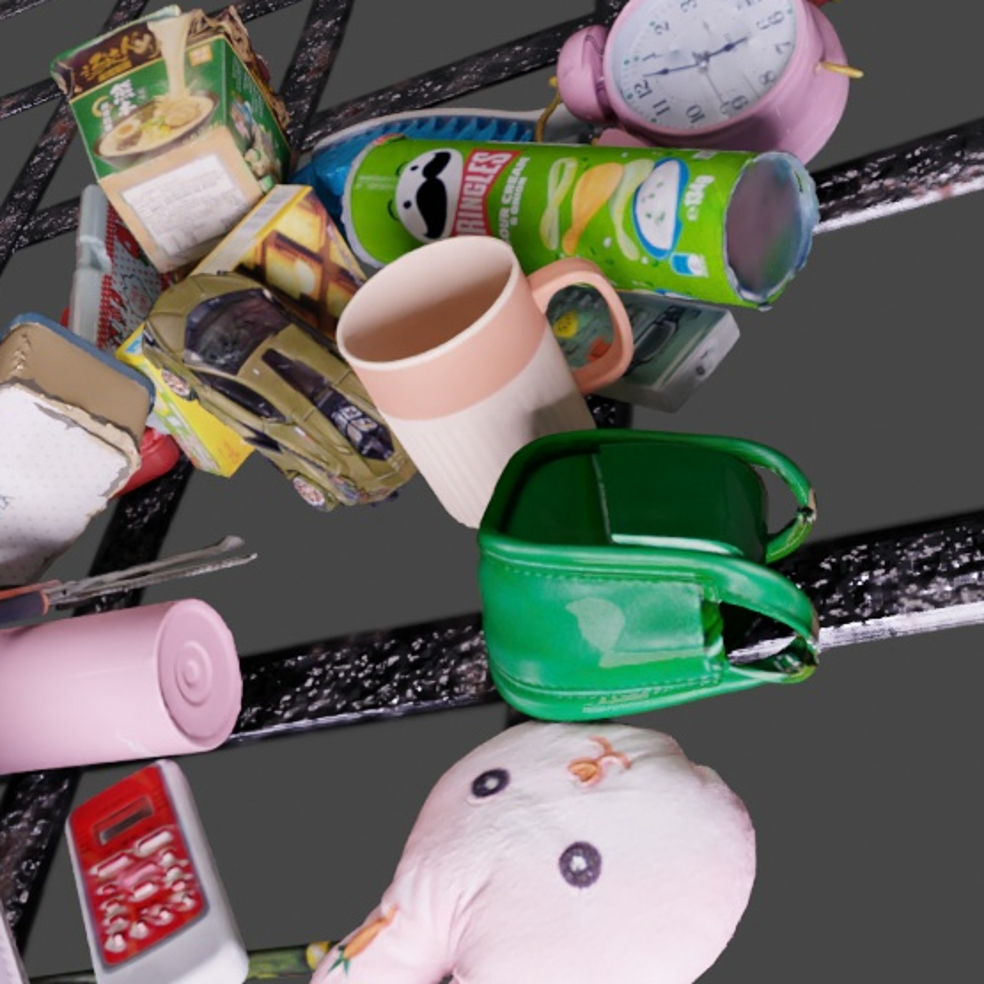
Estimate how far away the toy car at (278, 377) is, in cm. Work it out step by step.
Opposite edges: (162, 293), (402, 488)
Real size across the view ≈ 15.0 cm
Apparent size = sqrt((402 - 162)^2 + (488 - 293)^2) = 309 px
Focal length ≈ 1630 px
Distance = focal length * real size / apparent size = 1630 * 15.0 / 309 = 79.1 cm
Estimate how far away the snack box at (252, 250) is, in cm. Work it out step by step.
Opposite edges: (341, 237), (156, 427)
Real size across the view ≈ 14.1 cm
Apparent size = sqrt((341 - 156)^2 + (427 - 237)^2) = 265 px
Distance = focal length * real size / apparent size = 1630 * 14.1 / 265 = 86.7 cm
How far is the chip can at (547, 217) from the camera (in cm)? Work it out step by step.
Opposite edges: (342, 208), (815, 232)
Real size across the view ≈ 22.8 cm
Apparent size = sqrt((815 - 342)^2 + (232 - 208)^2) = 474 px
Distance = focal length * real size / apparent size = 1630 * 22.8 / 474 = 78.4 cm
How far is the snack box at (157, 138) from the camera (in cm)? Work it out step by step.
Opposite edges: (96, 37), (198, 260)
Real size across the view ≈ 14.0 cm
Apparent size = sqrt((198 - 96)^2 + (260 - 37)^2) = 245 px
Distance = focal length * real size / apparent size = 1630 * 14.0 / 245 = 93.1 cm
